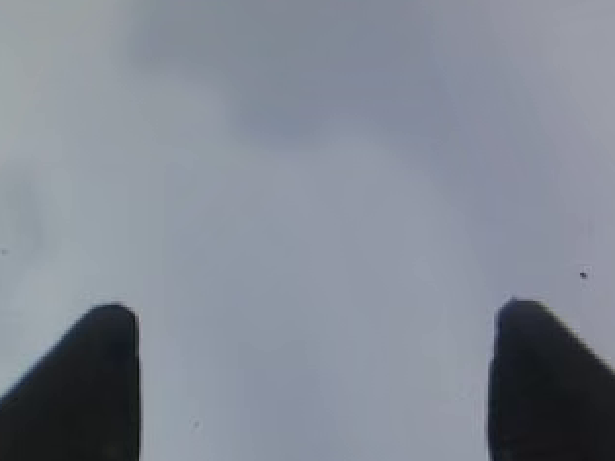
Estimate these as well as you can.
1. For this image, determine the depth of the spot at (131, 307).
As far as I can tell, the spot at (131, 307) is 9.4 inches from the camera.
2. How far does the camera sit from the spot at (600, 202)?
The distance from the camera to the spot at (600, 202) is 10.1 inches.
3. The spot at (344, 352) — depth?
As far as I can tell, the spot at (344, 352) is 9.7 inches from the camera.
4. camera to the spot at (163, 41) distance pls
The spot at (163, 41) sits 9.4 inches from the camera.
5. depth of the spot at (430, 135)
The distance from the camera to the spot at (430, 135) is 9.8 inches.
